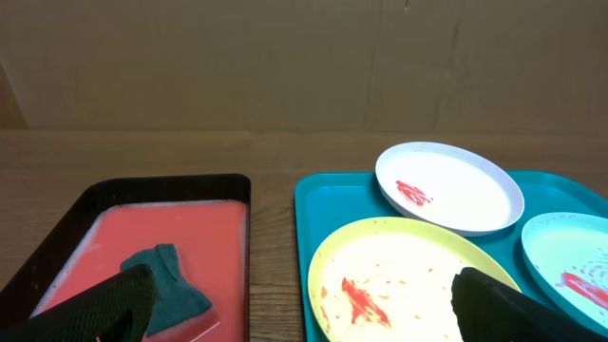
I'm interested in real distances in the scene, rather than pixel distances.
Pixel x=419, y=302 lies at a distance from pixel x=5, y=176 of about 0.583 meters.
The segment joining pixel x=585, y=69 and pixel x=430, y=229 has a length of 0.532 meters.
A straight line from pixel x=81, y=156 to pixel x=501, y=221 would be 0.628 meters long.
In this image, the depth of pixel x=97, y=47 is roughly 0.538 meters.
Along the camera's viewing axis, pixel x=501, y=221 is 0.364 meters out.
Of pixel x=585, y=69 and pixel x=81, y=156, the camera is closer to pixel x=81, y=156.
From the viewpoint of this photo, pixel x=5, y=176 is 0.450 meters away.
